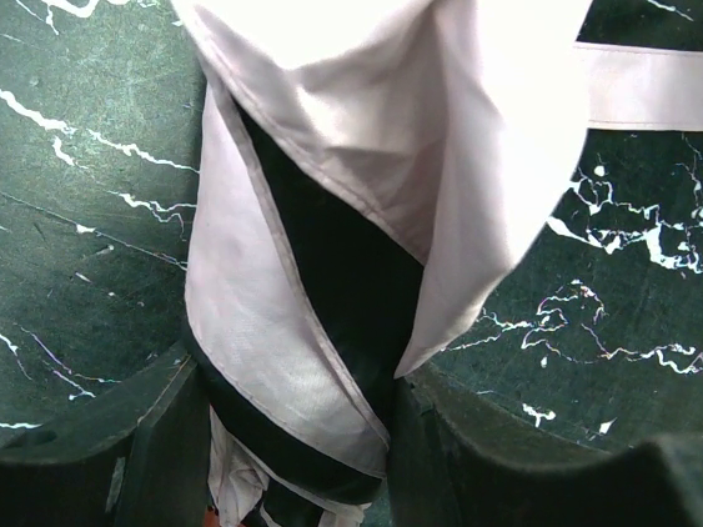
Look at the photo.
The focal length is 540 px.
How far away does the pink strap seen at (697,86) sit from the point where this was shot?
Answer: The pink strap seen at (697,86) sits 22.1 centimeters from the camera.
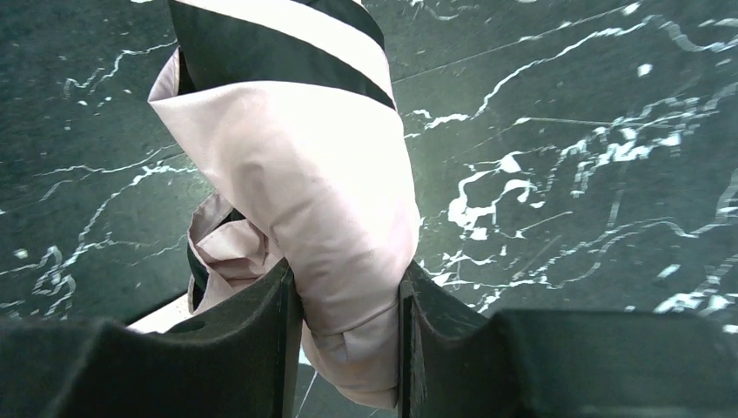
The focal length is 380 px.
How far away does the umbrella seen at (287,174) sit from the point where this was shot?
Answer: The umbrella seen at (287,174) sits 9.8 centimeters from the camera.
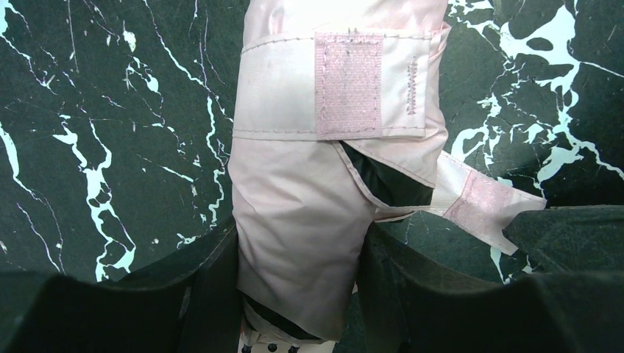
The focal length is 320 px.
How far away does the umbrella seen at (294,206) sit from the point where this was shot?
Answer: The umbrella seen at (294,206) sits 10.0 centimeters from the camera.
